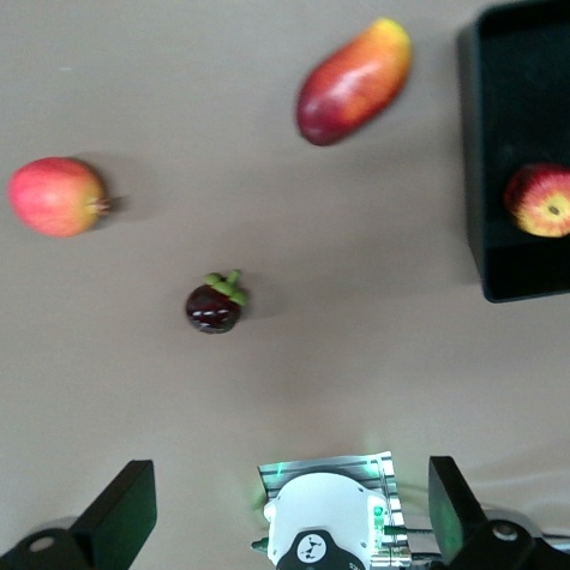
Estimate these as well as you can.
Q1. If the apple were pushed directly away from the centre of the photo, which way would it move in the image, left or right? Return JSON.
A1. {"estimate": "right"}

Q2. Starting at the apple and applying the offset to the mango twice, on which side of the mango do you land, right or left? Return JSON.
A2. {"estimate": "left"}

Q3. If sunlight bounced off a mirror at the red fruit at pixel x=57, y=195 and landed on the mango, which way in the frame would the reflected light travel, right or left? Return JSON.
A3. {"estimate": "right"}

